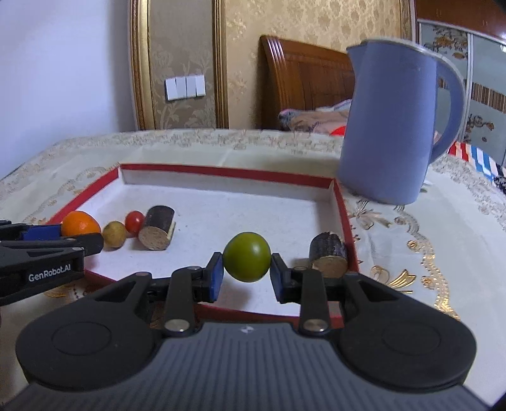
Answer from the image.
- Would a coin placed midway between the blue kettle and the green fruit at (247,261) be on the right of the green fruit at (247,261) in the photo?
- Yes.
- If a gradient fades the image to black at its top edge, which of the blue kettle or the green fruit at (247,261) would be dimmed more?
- The blue kettle.
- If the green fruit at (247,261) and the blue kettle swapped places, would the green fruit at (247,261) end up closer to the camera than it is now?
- No.
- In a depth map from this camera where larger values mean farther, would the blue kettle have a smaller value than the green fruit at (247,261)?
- No.
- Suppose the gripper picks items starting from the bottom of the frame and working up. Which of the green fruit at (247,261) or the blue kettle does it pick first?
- The green fruit.
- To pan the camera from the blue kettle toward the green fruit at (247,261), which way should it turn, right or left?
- Left.
